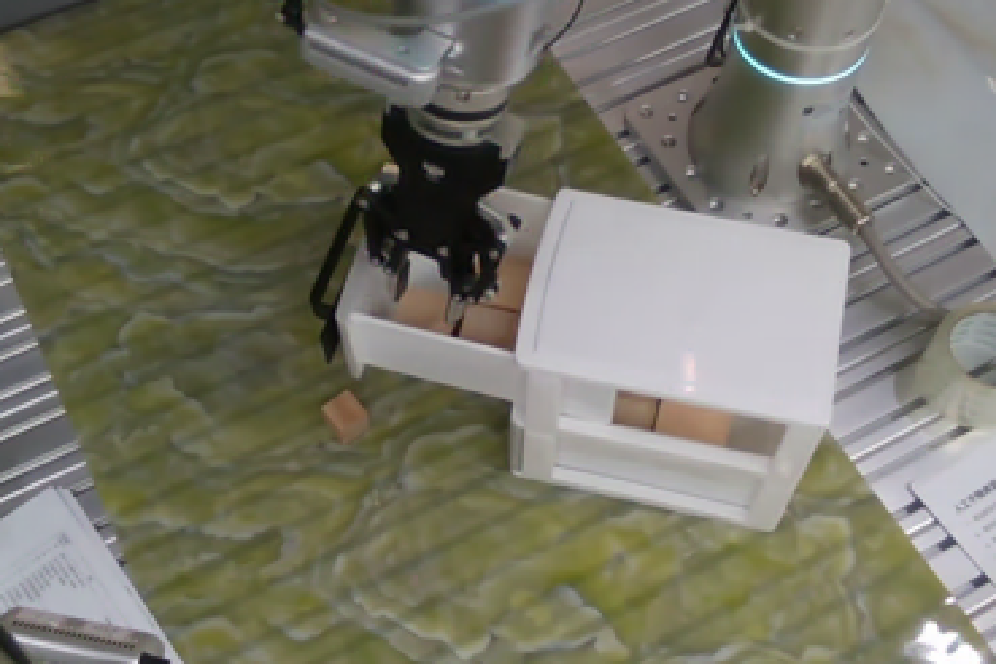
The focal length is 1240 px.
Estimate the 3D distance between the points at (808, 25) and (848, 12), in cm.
3.4
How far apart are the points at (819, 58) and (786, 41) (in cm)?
3.3
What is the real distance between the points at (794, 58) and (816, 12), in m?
0.06
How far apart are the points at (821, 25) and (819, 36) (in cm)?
1.3
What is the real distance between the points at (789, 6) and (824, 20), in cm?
3.2
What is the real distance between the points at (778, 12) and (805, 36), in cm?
3.2
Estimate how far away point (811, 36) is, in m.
1.06
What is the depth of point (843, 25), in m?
1.06
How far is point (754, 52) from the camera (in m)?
1.11
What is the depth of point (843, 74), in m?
1.12
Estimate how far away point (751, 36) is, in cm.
110.6
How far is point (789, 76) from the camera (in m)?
1.11
